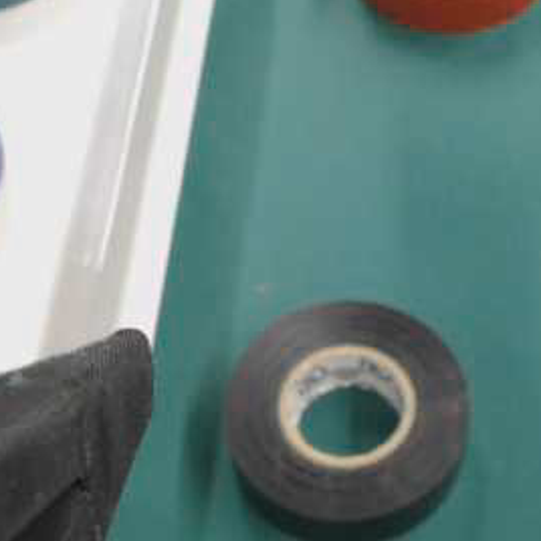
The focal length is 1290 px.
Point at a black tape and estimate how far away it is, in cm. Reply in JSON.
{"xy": [317, 350], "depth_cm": 35.3}
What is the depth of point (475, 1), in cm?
42.7
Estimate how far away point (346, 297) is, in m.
0.38
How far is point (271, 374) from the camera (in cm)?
34.9
